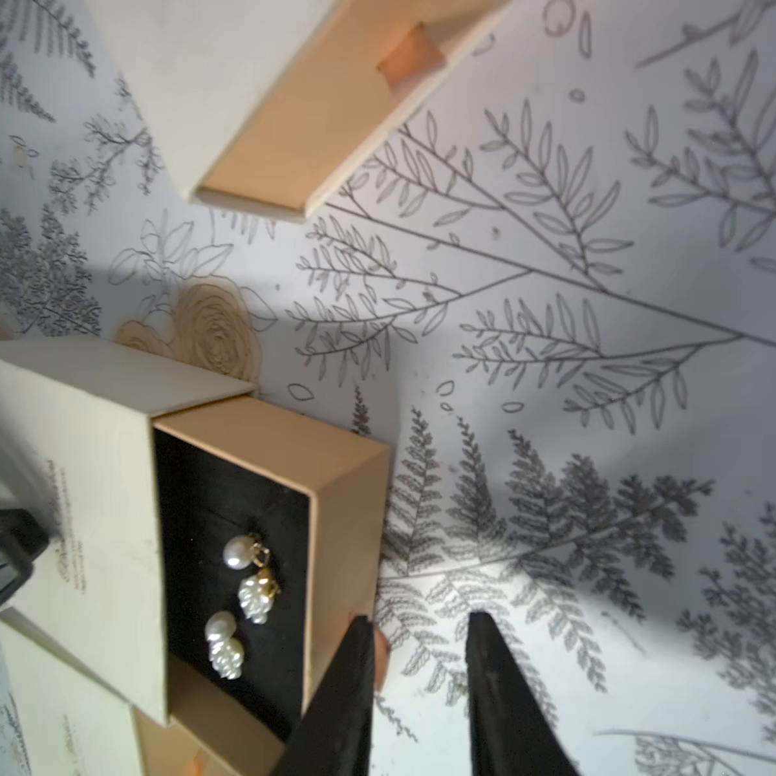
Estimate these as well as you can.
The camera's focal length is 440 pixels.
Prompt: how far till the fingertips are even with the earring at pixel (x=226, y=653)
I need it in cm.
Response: 1.9

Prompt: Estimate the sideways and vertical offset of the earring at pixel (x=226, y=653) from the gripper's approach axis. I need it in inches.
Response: left 2.2, then down 1.3

